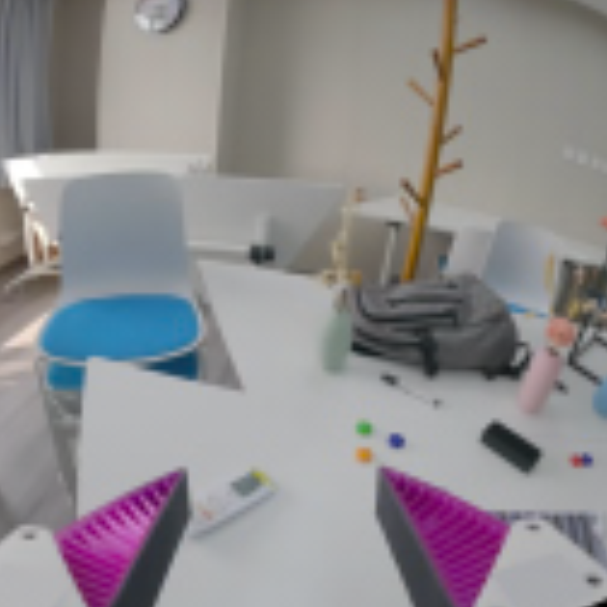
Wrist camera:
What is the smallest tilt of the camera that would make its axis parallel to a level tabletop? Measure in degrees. 26°
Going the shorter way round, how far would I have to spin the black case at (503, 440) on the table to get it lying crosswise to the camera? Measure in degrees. 49°
